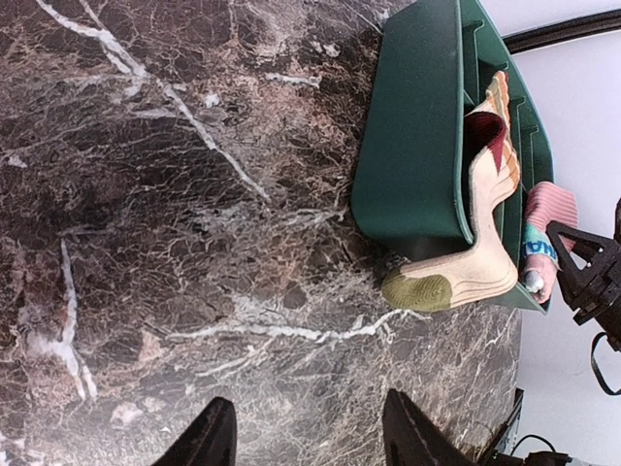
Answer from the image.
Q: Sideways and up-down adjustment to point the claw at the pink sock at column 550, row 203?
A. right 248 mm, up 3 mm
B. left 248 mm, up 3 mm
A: A
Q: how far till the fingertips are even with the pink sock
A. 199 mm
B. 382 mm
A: A
